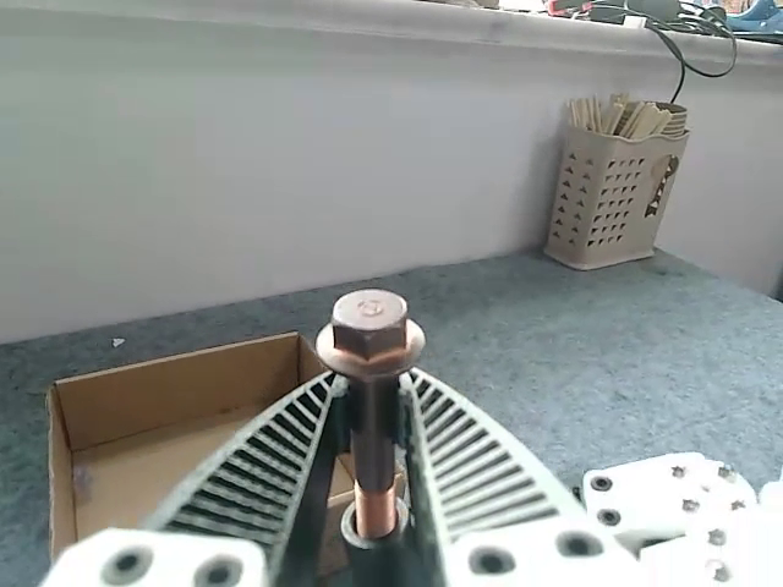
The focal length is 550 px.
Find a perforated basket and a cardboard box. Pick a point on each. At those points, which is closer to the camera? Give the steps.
Perforated basket: pixel (616, 180), depth: about 60.0 cm
Cardboard box: pixel (131, 428), depth: about 34.3 cm
Compare the depths: 34.3 < 60.0
Closer to the camera: cardboard box
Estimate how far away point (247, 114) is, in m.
0.448
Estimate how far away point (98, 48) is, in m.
0.378
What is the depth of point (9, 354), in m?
0.407
